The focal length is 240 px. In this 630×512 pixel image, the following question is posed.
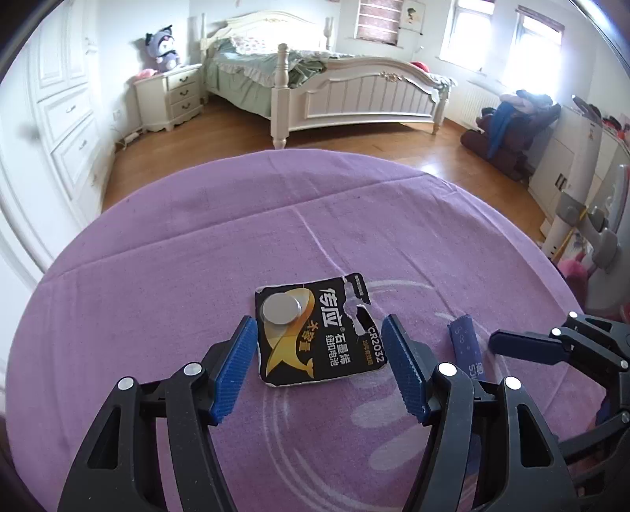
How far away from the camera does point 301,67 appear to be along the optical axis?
1048 mm

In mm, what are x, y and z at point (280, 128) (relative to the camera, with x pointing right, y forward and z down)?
(-213, 1269, -794)

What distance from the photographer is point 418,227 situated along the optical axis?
0.637 feet

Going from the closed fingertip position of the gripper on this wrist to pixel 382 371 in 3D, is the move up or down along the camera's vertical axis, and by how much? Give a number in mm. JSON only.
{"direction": "down", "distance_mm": 25}

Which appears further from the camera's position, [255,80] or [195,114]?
[195,114]

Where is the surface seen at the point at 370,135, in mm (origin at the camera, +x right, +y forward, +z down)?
(452, 1805, -1068)

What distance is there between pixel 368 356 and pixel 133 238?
7.40 inches

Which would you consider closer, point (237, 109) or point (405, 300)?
point (405, 300)

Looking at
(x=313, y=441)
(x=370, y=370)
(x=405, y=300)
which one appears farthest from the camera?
(x=405, y=300)

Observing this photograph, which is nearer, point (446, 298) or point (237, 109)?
point (446, 298)

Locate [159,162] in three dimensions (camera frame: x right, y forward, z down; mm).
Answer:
(-1113, 1359, -716)

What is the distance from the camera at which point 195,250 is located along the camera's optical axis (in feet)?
0.51

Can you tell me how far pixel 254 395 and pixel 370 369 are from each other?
6.1 centimetres

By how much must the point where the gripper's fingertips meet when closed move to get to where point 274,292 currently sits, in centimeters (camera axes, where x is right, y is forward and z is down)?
(-2.5, 1.3, -1.7)

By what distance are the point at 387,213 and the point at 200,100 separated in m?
2.91

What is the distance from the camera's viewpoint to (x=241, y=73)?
137.3 cm

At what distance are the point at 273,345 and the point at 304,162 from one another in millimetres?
184

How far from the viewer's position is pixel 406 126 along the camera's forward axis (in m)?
2.16

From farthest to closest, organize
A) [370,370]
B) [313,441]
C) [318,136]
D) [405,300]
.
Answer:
[318,136] > [405,300] > [370,370] > [313,441]

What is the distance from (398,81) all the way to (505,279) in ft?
6.54

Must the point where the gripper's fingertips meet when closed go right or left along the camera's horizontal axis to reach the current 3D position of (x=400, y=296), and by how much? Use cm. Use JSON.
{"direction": "right", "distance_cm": 5.5}

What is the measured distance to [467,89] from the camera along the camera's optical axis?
7.003 feet

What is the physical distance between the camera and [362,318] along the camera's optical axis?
5.36 inches

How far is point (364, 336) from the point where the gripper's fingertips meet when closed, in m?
0.03

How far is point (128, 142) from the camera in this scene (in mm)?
1592

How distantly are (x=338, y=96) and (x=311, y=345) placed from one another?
65.46 inches

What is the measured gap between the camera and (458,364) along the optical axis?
11.8 centimetres
